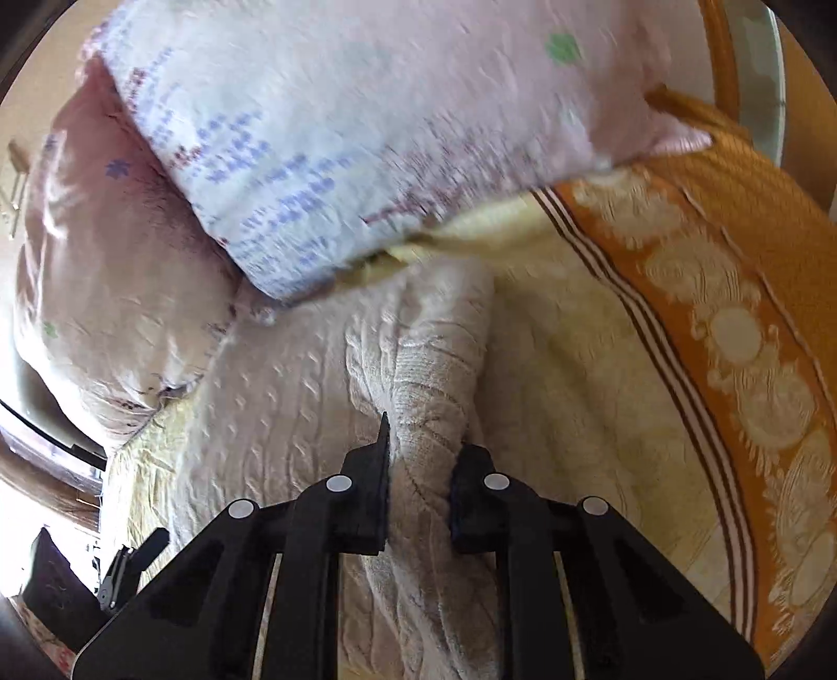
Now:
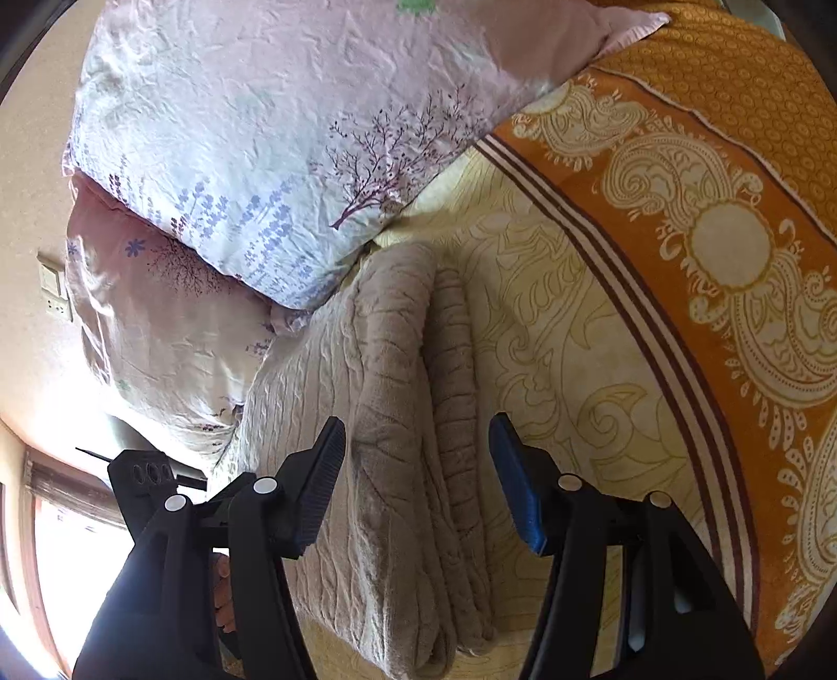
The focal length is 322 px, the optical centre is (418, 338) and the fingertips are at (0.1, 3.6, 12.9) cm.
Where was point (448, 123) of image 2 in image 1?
[524, 164]
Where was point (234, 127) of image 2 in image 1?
[330, 72]
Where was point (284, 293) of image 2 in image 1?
[270, 275]
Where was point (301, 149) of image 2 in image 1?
[385, 127]
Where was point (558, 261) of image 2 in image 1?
[612, 319]
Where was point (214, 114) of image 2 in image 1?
[316, 46]
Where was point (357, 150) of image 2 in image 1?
[436, 152]
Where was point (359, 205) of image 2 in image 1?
[403, 208]
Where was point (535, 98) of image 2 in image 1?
[595, 171]
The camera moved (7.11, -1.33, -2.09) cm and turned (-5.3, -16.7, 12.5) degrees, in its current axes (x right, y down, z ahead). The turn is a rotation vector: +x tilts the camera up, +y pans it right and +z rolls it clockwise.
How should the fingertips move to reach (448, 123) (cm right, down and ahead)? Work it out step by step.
In image 1: (524, 164)
Lens distortion: large, but it mostly cancels out here
Corrected for the turn = (524, 164) rotated by (5.3, 16.7, -12.5) degrees = (598, 60)
Shift in x = 598 - 448 = 150 px
Pixels from centre = 598 - 418 = 180 px
Depth = (focal length * move right - pixels from centre * move ahead) / shift = (322 * 7.11 - 180 * (-2.09)) / 150 = (2289.42 - (-376.2)) / 150 = 2665.62 / 150 = 17.8 cm
Right of the camera ~ 1.9 cm
Down from the camera ~ -14.2 cm
Offset = (right, down, depth) - fingertips = (1.9, -14.2, 17.8) - (0.1, 3.6, 12.9) = (1.8, -17.8, 4.9) cm
Is that point where the fingertips would close? no
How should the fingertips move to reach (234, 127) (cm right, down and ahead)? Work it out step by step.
In image 1: (330, 72)
Lens distortion: too large to triangulate
Depth by eye ~ 14.3 cm
Right of the camera ~ -11.4 cm
Down from the camera ~ -13.0 cm
Offset = (right, down, depth) - fingertips = (-11.4, -13.0, 14.3) - (0.1, 3.6, 12.9) = (-11.5, -16.6, 1.4) cm
Is that point where the fingertips would close? no
